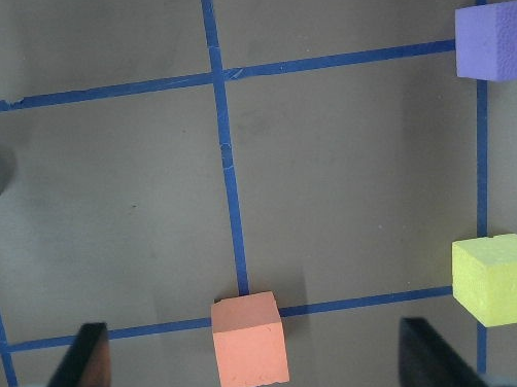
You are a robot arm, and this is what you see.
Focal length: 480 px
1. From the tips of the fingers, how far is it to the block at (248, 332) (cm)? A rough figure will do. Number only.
28
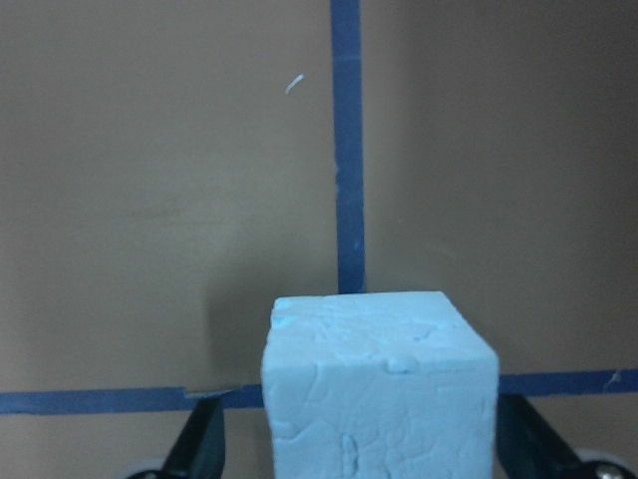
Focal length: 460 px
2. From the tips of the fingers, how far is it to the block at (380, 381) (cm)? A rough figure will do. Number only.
5
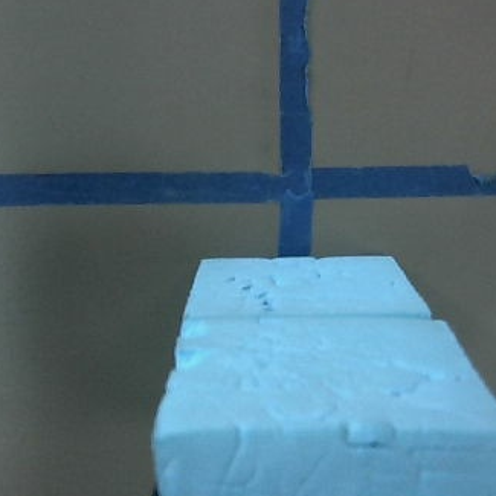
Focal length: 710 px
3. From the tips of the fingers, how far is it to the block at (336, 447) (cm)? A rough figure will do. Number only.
5
